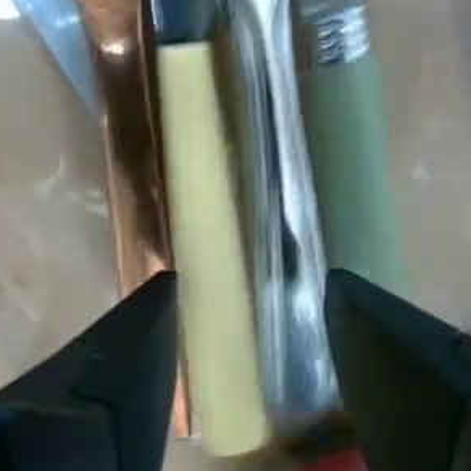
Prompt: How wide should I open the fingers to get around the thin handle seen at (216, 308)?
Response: The width across the thin handle seen at (216, 308) works out to 14 millimetres.

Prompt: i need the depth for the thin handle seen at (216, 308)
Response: The distance from the camera to the thin handle seen at (216, 308) comes out to 110 millimetres.

